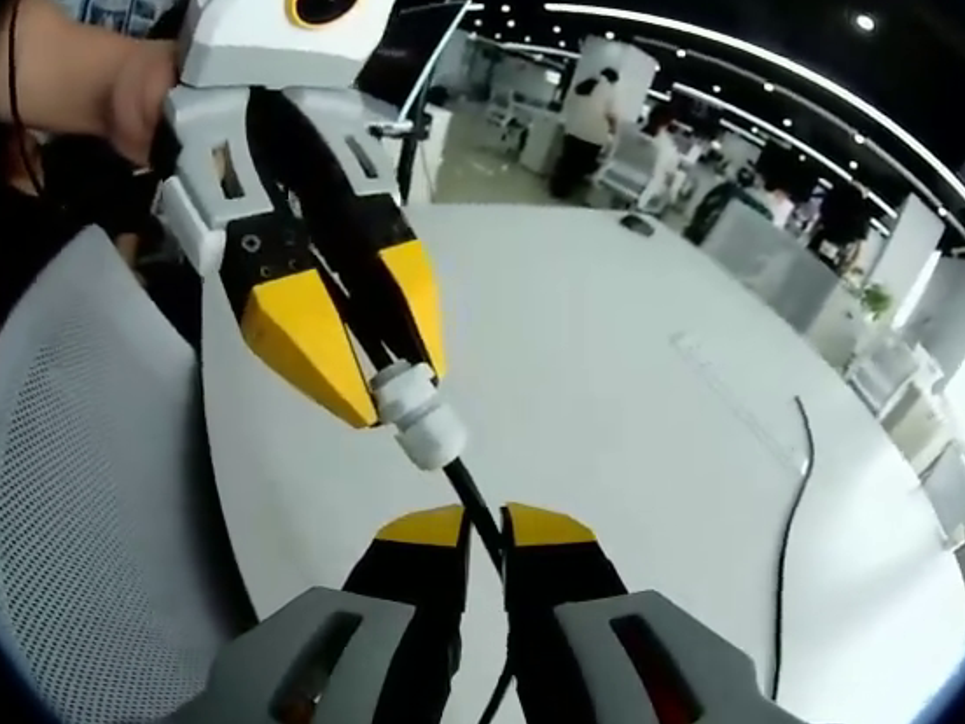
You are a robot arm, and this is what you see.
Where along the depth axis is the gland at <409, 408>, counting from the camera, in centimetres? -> 10.2 centimetres from the camera.
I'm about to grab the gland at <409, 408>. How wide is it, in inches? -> It's about 0.7 inches across.
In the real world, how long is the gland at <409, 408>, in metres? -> It's about 0.033 metres long.
